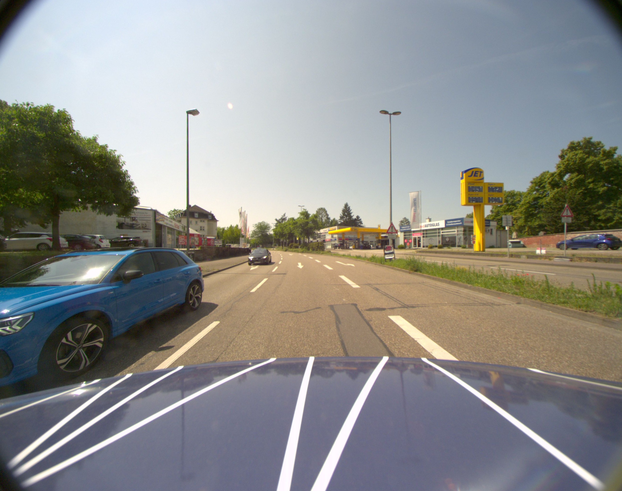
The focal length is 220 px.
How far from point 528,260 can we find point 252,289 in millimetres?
19328

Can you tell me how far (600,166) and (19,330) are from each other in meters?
61.8

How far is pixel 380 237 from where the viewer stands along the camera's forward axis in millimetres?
59007

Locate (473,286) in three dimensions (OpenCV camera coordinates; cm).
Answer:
(526, 125, 713)

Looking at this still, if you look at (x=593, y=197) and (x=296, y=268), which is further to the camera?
(x=593, y=197)

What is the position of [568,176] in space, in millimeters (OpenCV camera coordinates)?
(47825, -13365, 40707)

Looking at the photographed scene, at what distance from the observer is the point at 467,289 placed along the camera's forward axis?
700 centimetres

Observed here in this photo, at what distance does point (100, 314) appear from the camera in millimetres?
3017

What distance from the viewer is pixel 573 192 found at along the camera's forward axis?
109ft

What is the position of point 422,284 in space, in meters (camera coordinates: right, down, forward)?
(4.35, 1.45, 8.64)

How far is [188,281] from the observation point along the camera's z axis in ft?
17.1

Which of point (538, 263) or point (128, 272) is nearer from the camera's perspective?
point (128, 272)

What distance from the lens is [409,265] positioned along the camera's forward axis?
11572mm

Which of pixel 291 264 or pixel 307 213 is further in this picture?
pixel 307 213

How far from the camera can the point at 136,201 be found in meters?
14.7

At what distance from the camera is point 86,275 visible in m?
4.02

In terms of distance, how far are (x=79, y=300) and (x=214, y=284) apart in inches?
285

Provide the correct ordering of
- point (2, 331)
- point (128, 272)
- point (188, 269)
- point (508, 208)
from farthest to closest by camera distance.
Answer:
1. point (508, 208)
2. point (188, 269)
3. point (128, 272)
4. point (2, 331)

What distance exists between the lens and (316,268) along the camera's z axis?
15.1 meters

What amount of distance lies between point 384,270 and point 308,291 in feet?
23.3

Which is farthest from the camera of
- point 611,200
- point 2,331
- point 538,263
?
point 611,200

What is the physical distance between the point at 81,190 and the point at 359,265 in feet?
58.3

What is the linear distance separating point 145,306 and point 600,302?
350 inches
